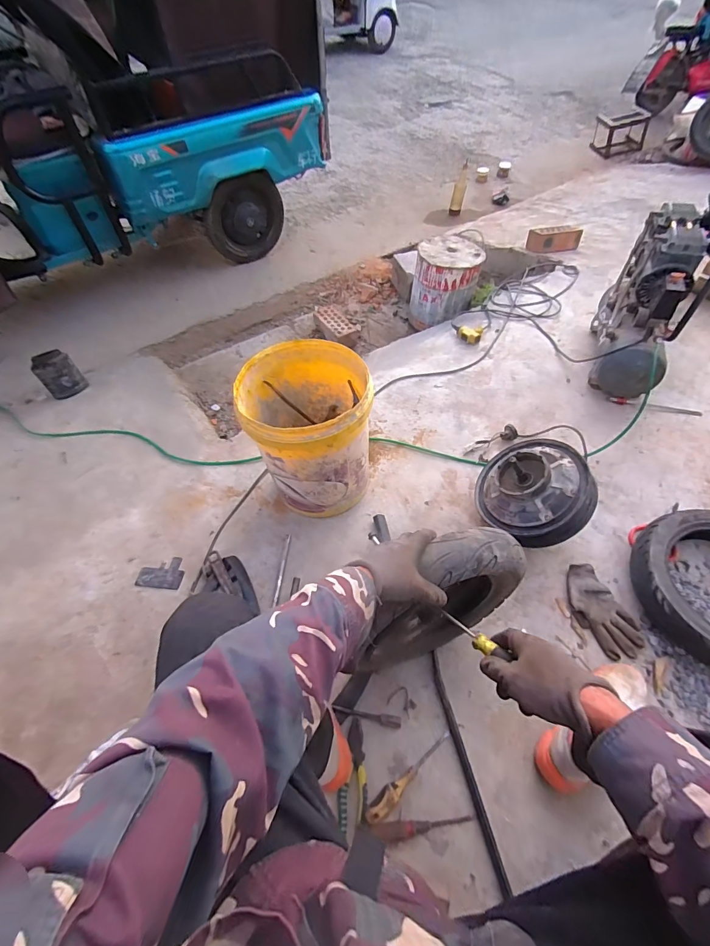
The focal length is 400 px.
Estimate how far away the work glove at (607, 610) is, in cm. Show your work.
Endpoints: (566, 572), (636, 657)
Physical size ≈ 25.5 cm
Size in the image = √((636 - 566)² + (657 - 572)²) = 110 px
Distance from the camera = focal length · physical size / size in the image = 400 · 25.5 / 110 = 92.7 cm
